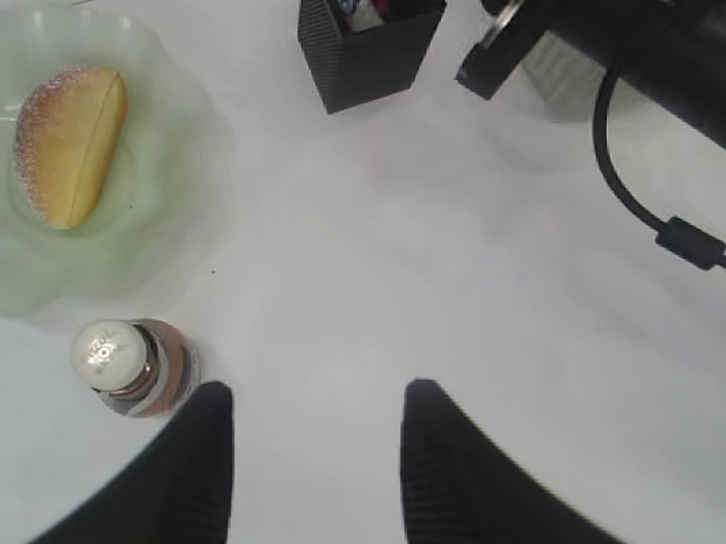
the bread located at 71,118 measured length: 0.11 metres
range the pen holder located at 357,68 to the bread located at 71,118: 0.19 metres
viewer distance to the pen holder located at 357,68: 0.46 metres
